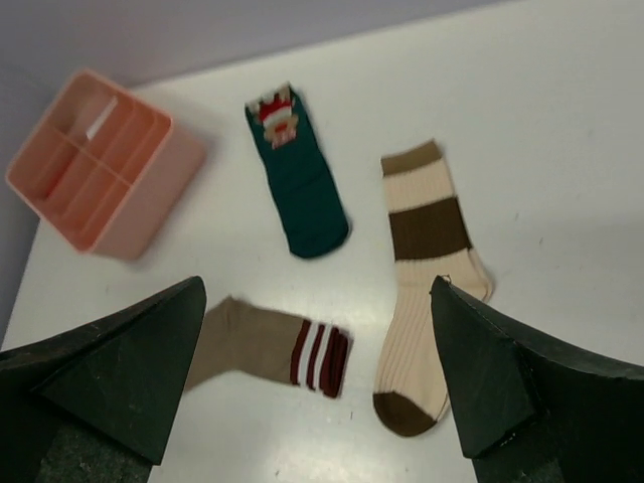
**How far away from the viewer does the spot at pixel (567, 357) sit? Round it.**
It's about 8 cm away.

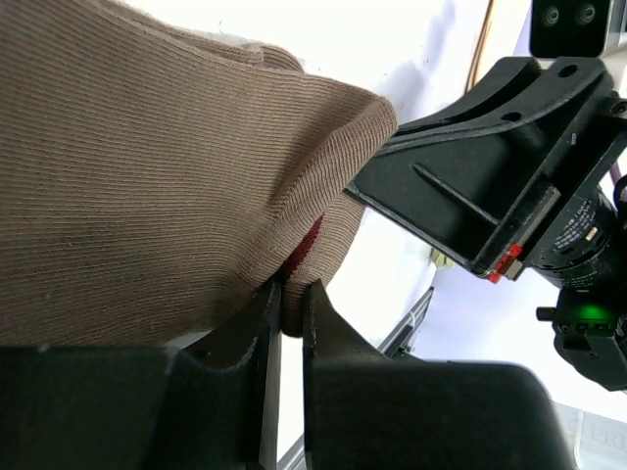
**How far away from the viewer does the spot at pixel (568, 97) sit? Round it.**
It's about 15 cm away.

